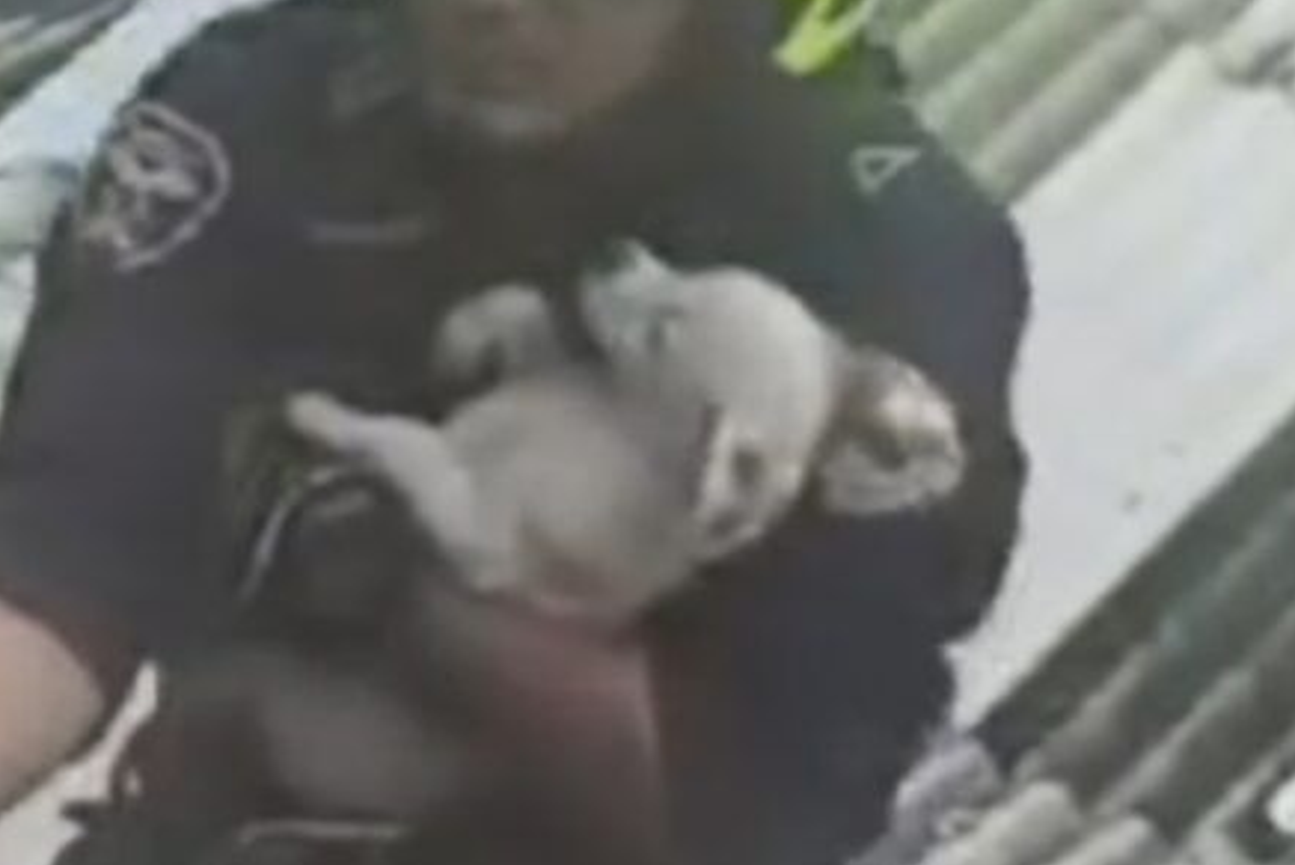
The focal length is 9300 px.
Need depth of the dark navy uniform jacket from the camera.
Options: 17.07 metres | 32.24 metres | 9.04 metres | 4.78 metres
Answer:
4.78 metres
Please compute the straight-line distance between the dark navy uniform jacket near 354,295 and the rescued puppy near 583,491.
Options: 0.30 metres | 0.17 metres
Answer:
0.17 metres
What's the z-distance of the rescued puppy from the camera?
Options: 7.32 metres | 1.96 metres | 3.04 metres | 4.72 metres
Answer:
4.72 metres
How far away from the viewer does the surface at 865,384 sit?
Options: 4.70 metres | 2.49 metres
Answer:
4.70 metres
